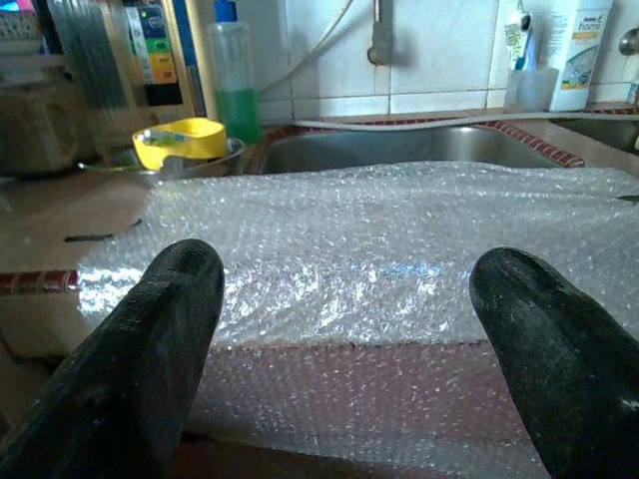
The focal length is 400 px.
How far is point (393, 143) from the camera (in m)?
0.747
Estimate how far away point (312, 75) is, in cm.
77.5
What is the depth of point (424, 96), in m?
0.799
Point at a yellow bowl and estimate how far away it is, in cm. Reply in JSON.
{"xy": [196, 139], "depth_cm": 46.1}
